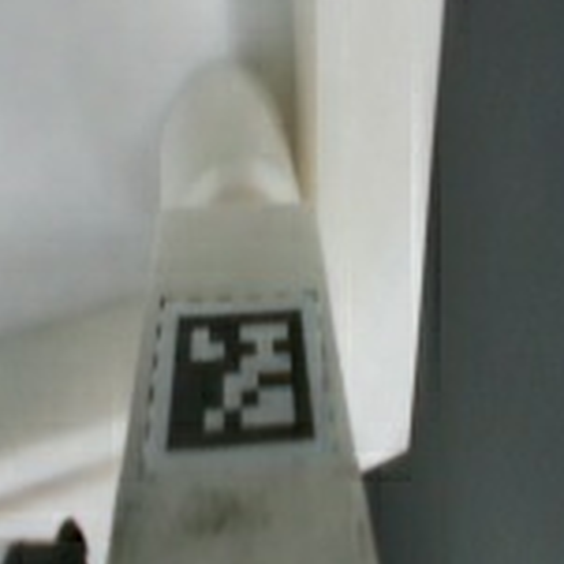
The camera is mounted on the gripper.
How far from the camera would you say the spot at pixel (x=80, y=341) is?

6.1 in

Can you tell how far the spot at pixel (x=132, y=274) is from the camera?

6.5 in

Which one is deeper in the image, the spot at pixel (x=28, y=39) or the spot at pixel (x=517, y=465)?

the spot at pixel (x=517, y=465)

